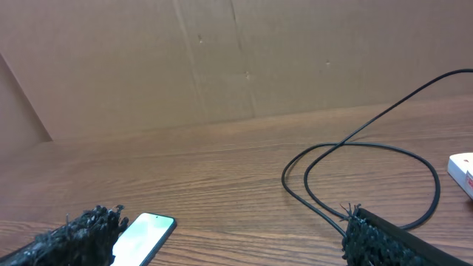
Q: Depth to the white adaptor block, please. Roughly is fine.
A: 30 centimeters
Q: Compute the lateral displacement of the white adaptor block from the center of the fingertips. Roughly is fine.
A: right: 28 centimeters
